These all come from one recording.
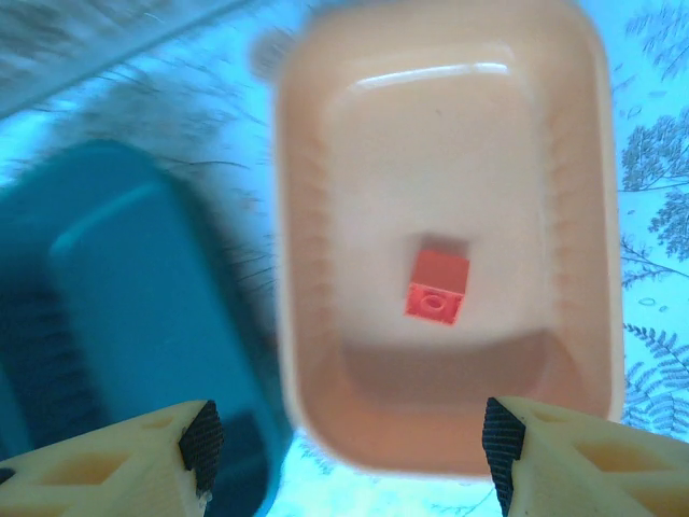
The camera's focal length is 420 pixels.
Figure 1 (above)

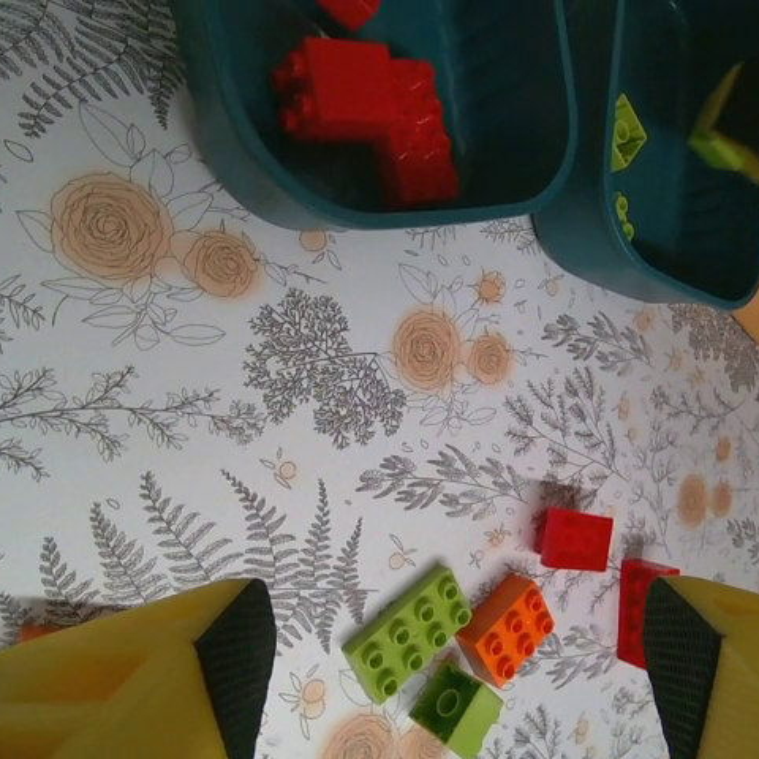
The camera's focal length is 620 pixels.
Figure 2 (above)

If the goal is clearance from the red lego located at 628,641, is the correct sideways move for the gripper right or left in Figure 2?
left

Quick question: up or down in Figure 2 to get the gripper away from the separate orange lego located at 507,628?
up

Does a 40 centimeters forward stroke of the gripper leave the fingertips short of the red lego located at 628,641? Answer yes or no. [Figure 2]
no

